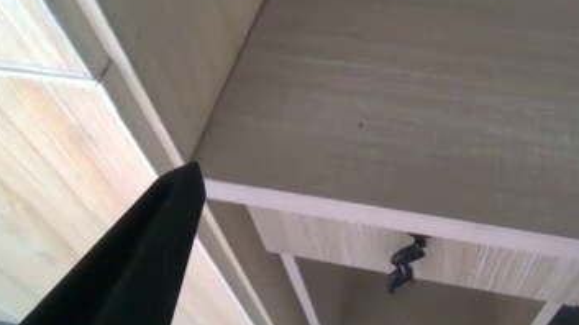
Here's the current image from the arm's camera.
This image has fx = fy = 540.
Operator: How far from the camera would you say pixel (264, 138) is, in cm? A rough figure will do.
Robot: 42 centimetres.
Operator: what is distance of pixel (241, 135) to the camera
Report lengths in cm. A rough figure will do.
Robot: 42 centimetres.
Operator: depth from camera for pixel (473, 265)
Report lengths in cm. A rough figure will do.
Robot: 44 centimetres.
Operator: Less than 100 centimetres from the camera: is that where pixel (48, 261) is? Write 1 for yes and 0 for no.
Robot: 1
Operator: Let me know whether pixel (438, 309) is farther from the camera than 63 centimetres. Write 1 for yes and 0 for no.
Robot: 1
